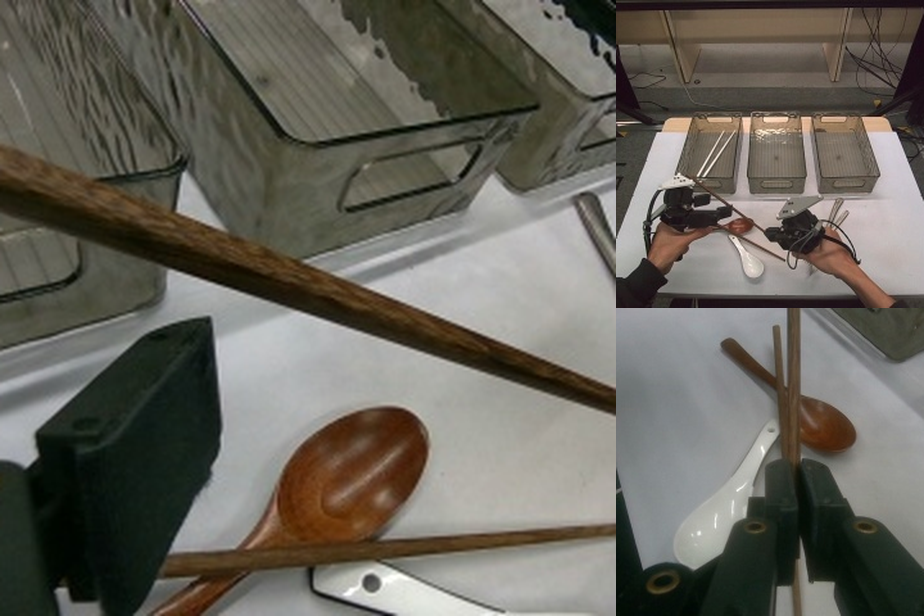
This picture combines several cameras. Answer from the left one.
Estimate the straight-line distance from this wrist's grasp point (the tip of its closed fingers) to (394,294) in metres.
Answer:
0.167

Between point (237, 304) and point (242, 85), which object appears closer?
point (242, 85)

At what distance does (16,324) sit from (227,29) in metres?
0.251

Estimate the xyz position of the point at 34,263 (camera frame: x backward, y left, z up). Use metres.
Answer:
(-0.195, 0.089, 0.015)

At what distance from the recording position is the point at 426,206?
0.296 meters

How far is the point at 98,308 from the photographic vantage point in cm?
22.0

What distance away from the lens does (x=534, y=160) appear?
1.088 feet

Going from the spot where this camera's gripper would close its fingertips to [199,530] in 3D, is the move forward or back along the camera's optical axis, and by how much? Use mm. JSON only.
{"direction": "forward", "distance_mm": 82}

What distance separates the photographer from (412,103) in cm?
34.5

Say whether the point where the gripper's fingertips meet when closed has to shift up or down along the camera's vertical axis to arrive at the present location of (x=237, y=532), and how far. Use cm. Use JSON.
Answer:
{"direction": "down", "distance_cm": 7.0}

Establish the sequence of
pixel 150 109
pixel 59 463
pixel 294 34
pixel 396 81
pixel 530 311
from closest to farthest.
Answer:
pixel 59 463 → pixel 150 109 → pixel 530 311 → pixel 396 81 → pixel 294 34

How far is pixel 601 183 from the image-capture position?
0.389 m

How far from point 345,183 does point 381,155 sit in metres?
0.019

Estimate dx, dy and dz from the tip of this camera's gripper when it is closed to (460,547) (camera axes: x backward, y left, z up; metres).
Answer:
(-0.089, -0.032, -0.082)

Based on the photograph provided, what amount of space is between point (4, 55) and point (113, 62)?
0.125m

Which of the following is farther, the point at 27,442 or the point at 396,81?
the point at 396,81

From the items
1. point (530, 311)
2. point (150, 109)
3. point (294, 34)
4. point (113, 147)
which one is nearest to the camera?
point (150, 109)

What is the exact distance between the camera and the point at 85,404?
0.239ft

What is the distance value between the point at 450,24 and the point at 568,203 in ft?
0.474

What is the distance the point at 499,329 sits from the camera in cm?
28.1

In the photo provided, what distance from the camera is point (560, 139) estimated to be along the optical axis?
31.7cm

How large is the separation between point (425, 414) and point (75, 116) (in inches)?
8.44

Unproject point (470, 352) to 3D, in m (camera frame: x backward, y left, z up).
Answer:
(-0.103, -0.031, -0.009)

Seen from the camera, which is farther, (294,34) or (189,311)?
(294,34)

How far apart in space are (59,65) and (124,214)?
0.236 meters

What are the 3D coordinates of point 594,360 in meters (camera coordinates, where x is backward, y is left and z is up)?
(-0.285, -0.156, -0.029)

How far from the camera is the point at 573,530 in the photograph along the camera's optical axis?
0.218 m
